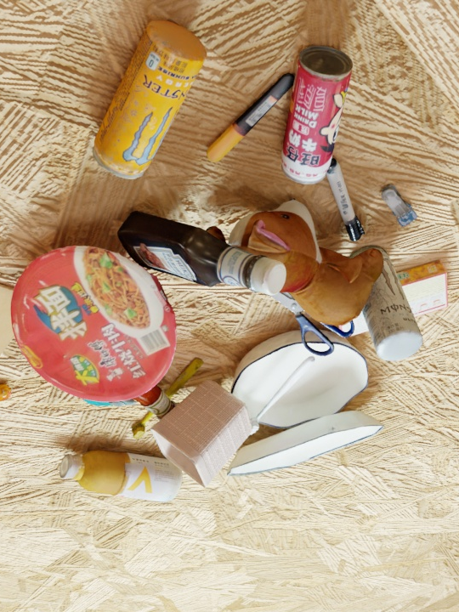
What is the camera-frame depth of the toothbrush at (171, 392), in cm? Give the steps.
Opposite edges: (198, 358), (132, 436)
True size across the line of sight ≈ 14.8 cm
Size in pixels = √((198 - 132)² + (436 - 358)²) = 102 px
Focal length ≈ 780 px
Distance from the camera = focal length × true size / size in pixels = 780 × 14.8 / 102 = 113.2 cm
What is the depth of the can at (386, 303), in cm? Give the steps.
Opposite edges: (361, 247), (406, 358)
True size across the line of sight ≈ 14.8 cm
Size in pixels = √((406 - 361)² + (358 - 247)²) = 120 px
Distance from the camera = focal length × true size / size in pixels = 780 × 14.8 / 120 = 96.2 cm
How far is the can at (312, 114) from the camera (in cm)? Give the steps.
Opposite edges: (328, 46), (304, 184)
True size across the line of sight ≈ 14.2 cm
Size in pixels = √((328 - 304)² + (184 - 46)²) = 140 px
Distance from the camera = focal length × true size / size in pixels = 780 × 14.2 / 140 = 79.1 cm
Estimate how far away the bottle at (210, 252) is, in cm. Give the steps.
Opposite edges: (118, 230), (285, 281)
True size across the line of sight ≈ 18.5 cm
Size in pixels = √((285 - 118)² + (281 - 230)²) = 175 px
Distance from the camera = focal length × true size / size in pixels = 780 × 18.5 / 175 = 82.5 cm
